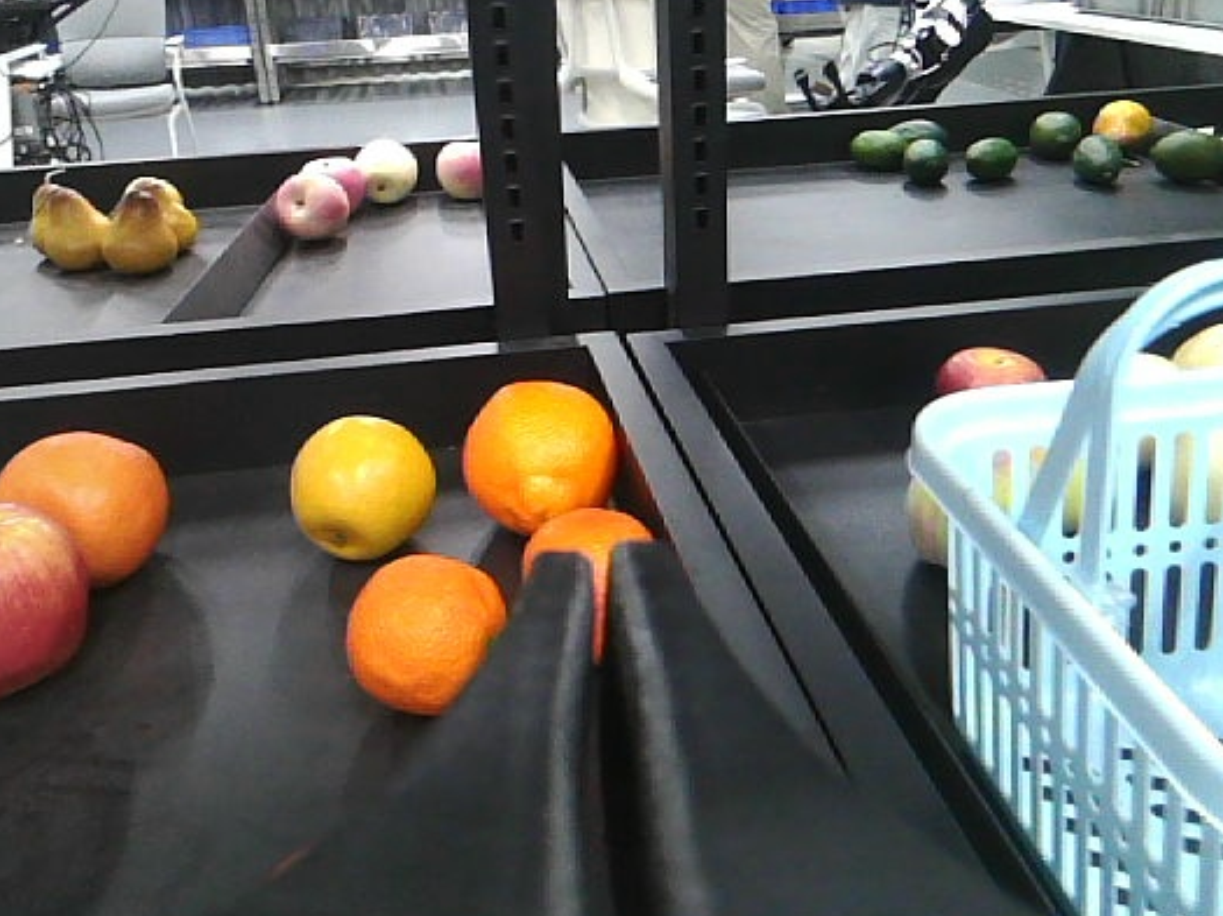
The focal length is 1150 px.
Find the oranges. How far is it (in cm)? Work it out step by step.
Location: (422, 630)
Edge pixels: (377, 700), (460, 561)
Size in pixels = sqrt((460 - 377)^2 + (700 - 561)^2) = 162 px
Real size: about 7.3 cm
Depth = focal length * real size / size in pixels = 1150 * 7.3 / 162 = 51.8 cm
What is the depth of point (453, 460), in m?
0.822
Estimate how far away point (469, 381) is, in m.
0.828
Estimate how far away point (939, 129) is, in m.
1.603
